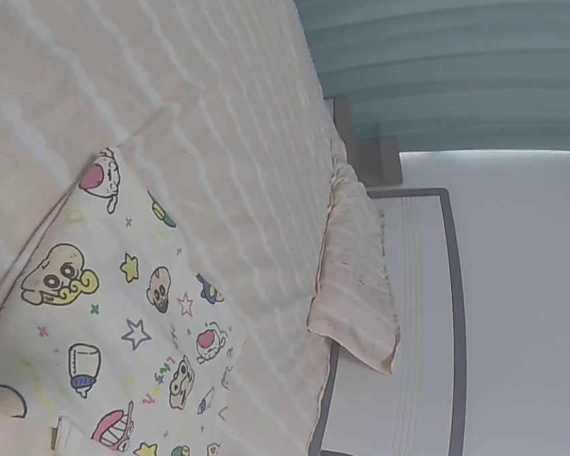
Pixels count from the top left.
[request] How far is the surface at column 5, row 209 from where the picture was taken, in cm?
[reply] Its depth is about 16.9 centimetres.
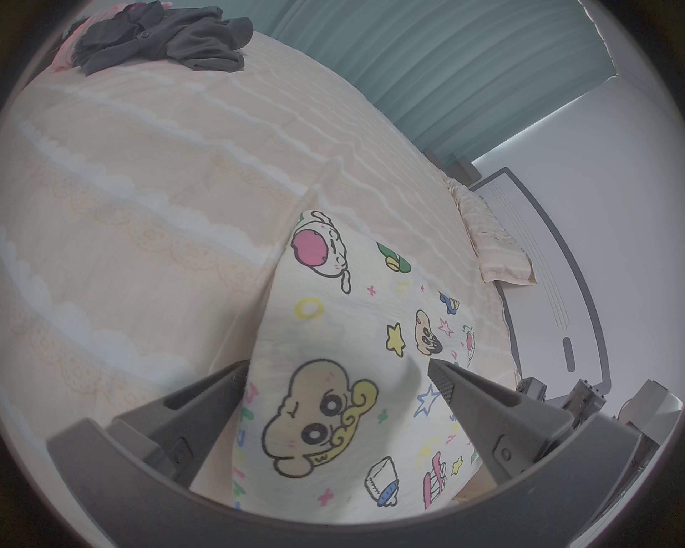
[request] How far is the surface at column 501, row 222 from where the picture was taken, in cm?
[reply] Its depth is about 90.6 centimetres.
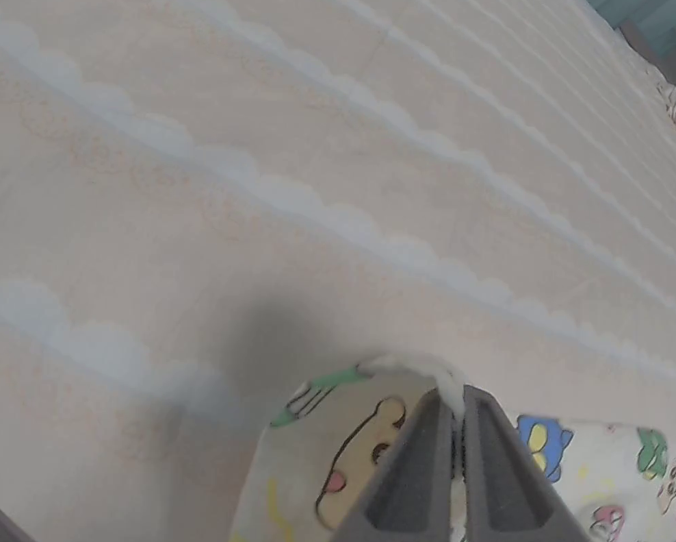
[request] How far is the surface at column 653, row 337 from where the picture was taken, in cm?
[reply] Its depth is about 22.7 centimetres.
